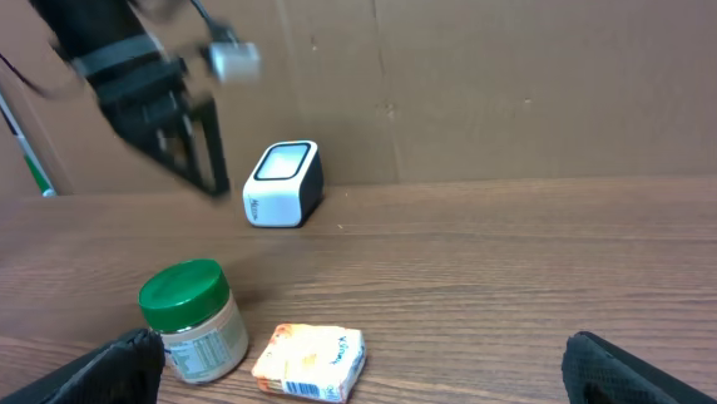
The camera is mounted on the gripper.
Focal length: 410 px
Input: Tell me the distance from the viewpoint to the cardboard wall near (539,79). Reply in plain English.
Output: Relative to the camera, the cardboard wall near (539,79) sits at a depth of 52.9 centimeters.
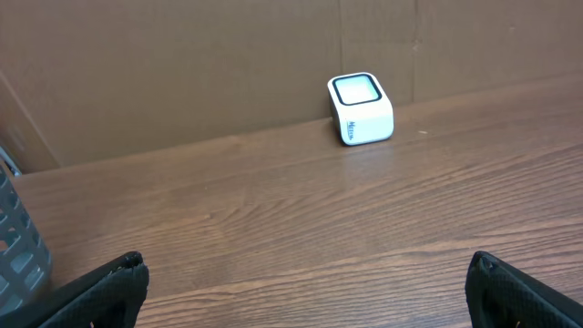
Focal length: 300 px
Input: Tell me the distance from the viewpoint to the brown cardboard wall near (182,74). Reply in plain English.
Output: Relative to the camera, the brown cardboard wall near (182,74) sits at a depth of 58.2 centimeters.
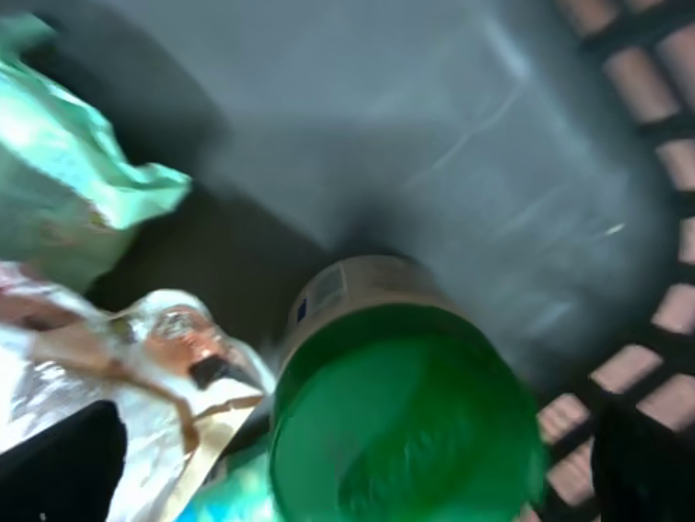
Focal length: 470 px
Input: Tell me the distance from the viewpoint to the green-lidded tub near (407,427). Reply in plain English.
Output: Relative to the camera, the green-lidded tub near (407,427) sits at a depth of 10.4 centimeters.
